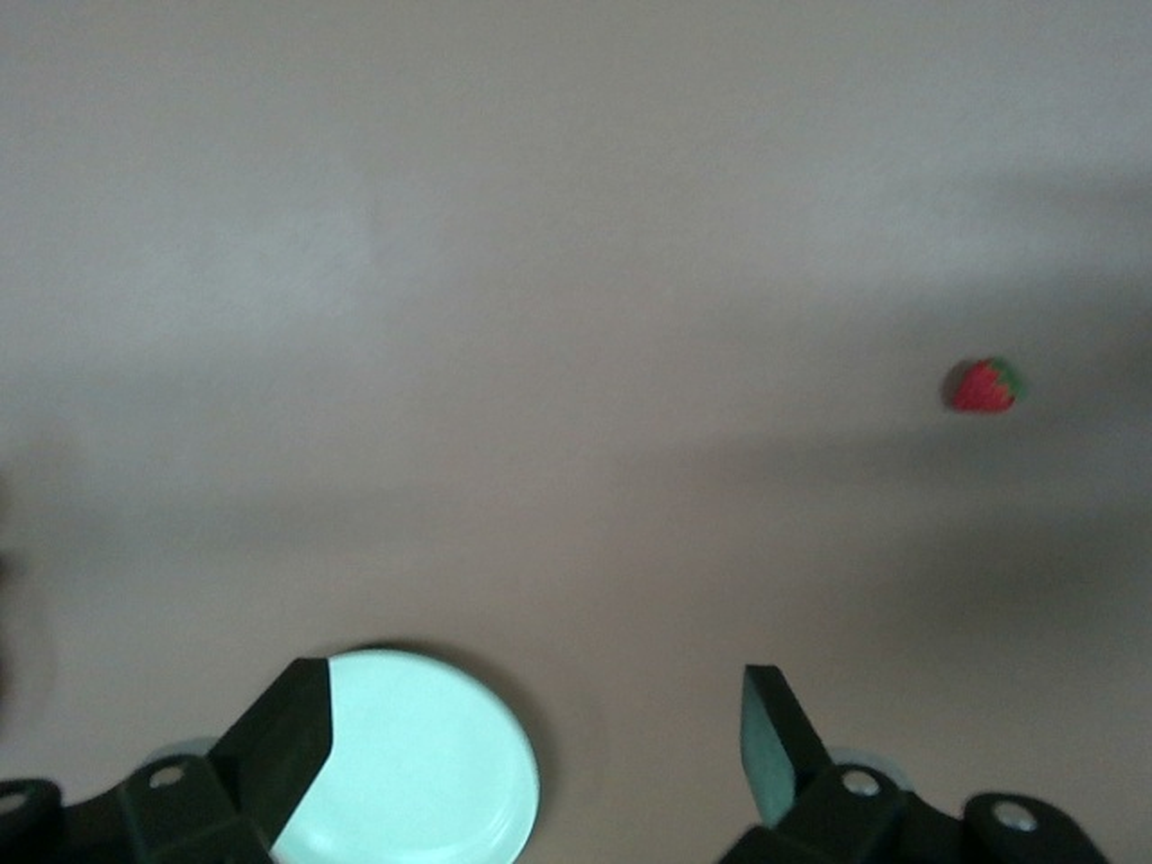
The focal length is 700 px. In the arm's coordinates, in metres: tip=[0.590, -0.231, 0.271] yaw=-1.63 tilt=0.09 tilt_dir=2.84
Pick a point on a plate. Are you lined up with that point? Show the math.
Plate: pixel (423, 765)
Spot straight below the gripper: (574, 461)
Gap right in the picture ≈ -0.111 m
Gap up in the picture ≈ -0.216 m
Picture right, in the arm's axes = (cos(yaw), sin(yaw)) = (cos(-1.63), sin(-1.63)) = (-0.059, -0.998)
Picture up, in the arm's axes = (-sin(yaw), cos(yaw)) = (0.998, -0.059)
Move = gap right × picture right + gap up × picture up = -0.111 × (-0.059, -0.998) + (-0.216) × (0.998, -0.059) = (-0.209, 0.124) m
Target = tip + move = (0.590, -0.231) + (-0.209, 0.124) = (0.381, -0.107) m
Distance to move = √((-0.209)² + 0.124²) = 0.243 m
Lined up (within 0.02 m)? 0.243 ≥ 0.02, so no
